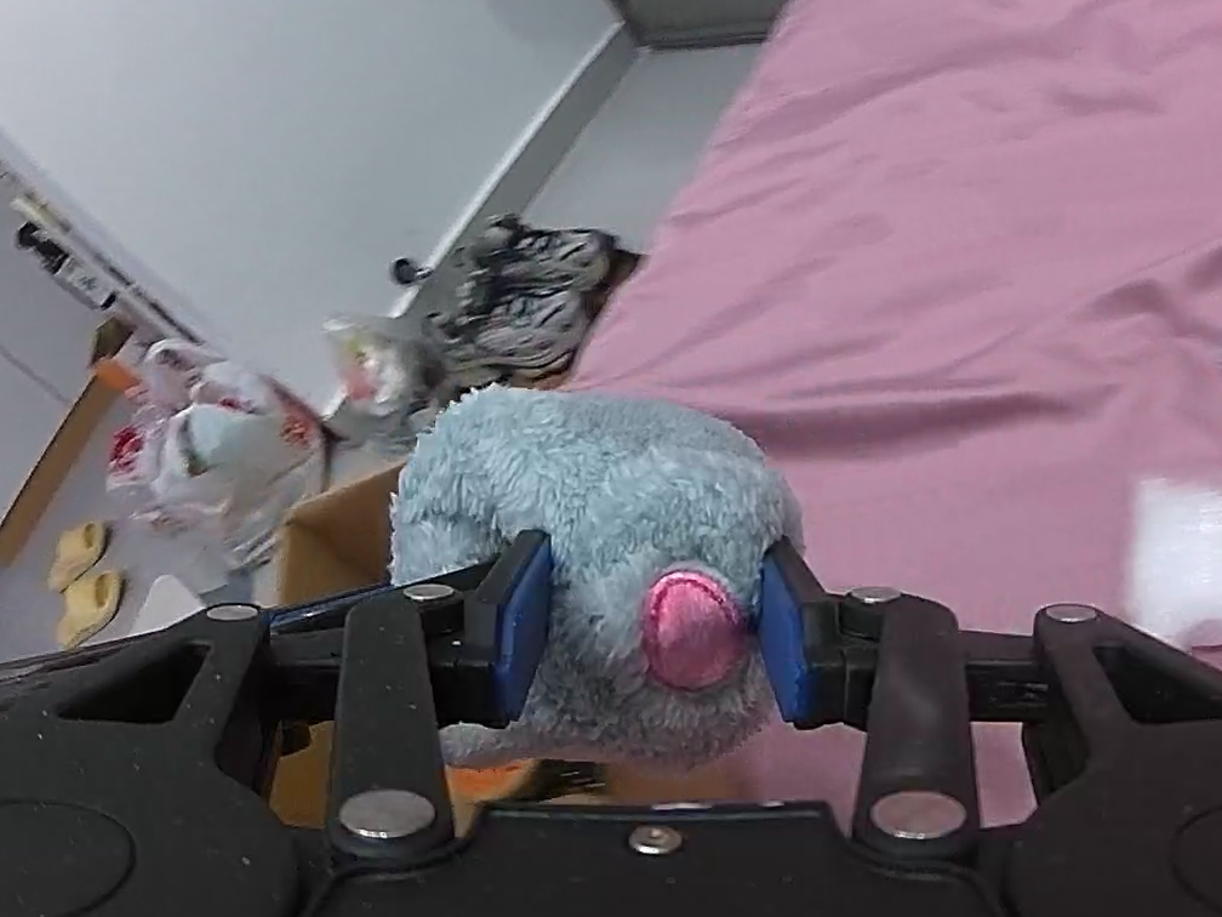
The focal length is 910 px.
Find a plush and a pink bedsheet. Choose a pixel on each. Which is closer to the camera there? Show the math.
Plush: pixel (660, 508), depth: about 13.6 cm
Pink bedsheet: pixel (1029, 152), depth: about 39.6 cm
Comparison: 13.6 < 39.6
Closer to the camera: plush
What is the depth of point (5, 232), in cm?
188.1
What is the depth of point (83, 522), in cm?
181.2
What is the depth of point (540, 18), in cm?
154.9
